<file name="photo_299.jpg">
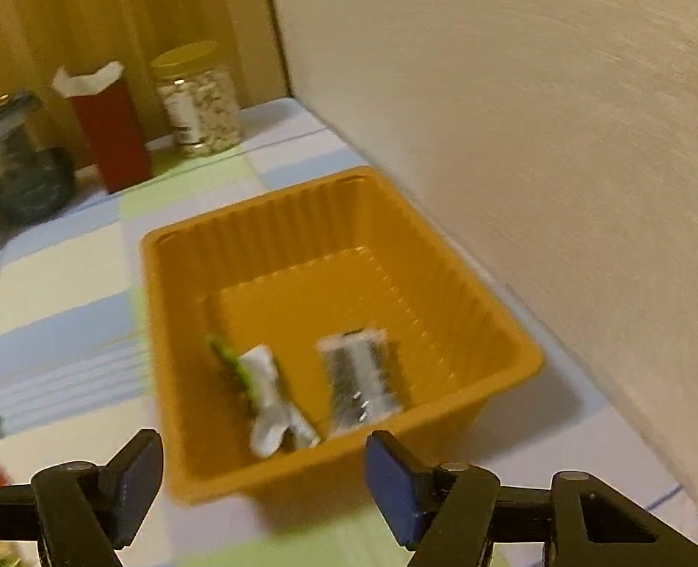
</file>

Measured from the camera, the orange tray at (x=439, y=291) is 38.8 centimetres away.
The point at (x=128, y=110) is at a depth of 62.1 centimetres.
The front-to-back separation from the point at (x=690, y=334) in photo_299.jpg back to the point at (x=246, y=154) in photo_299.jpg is 43.8 centimetres.
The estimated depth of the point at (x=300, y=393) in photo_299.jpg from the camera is 38.2 centimetres.
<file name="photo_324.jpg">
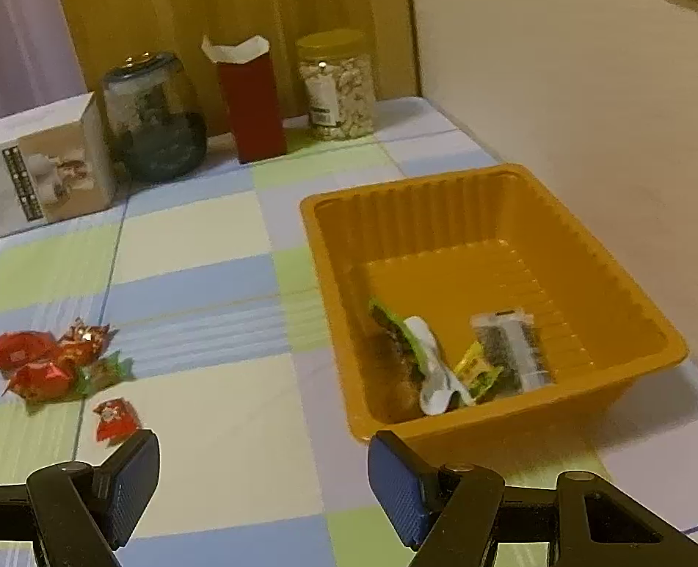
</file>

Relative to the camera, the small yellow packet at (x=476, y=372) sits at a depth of 35.7 centimetres.
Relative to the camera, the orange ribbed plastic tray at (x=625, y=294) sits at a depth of 34.6 centimetres.
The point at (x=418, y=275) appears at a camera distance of 48.8 centimetres.
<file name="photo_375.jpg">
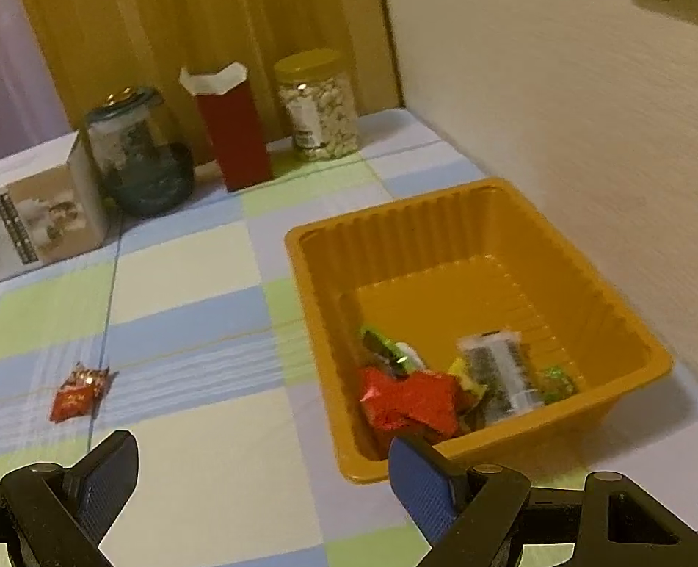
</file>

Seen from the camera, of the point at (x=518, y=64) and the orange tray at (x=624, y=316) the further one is the point at (x=518, y=64).
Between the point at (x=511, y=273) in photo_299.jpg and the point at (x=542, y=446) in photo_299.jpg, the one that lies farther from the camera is the point at (x=511, y=273) in photo_299.jpg.
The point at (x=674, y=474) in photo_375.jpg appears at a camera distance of 30.4 centimetres.
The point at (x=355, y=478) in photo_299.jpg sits 32.4 centimetres from the camera.
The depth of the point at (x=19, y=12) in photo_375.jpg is 123.6 centimetres.
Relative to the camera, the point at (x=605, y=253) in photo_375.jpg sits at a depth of 46.0 centimetres.
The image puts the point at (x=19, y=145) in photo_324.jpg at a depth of 59.2 centimetres.
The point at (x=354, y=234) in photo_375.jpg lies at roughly 49.5 centimetres from the camera.
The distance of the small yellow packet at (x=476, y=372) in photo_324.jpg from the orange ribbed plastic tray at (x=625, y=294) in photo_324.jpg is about 11.9 centimetres.
